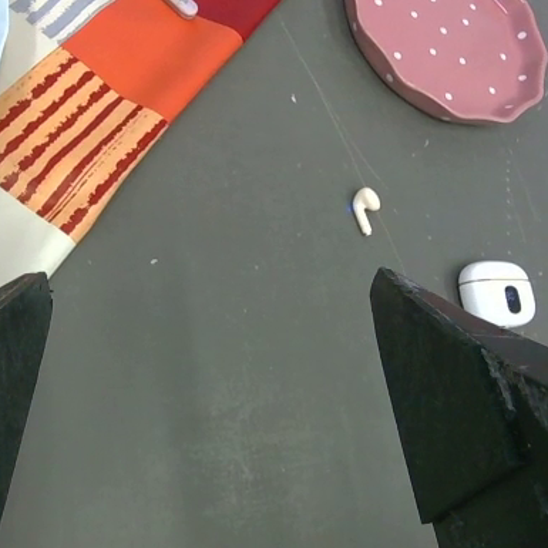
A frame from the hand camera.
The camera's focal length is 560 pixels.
<question>To remove the earbud at [366, 199] from the shot by discarding one half, right or left, which half goes?</question>
<answer>right</answer>
<question>Which side of the image is free of the pink dish at [443, 24], right or left?</question>
<answer>left</answer>
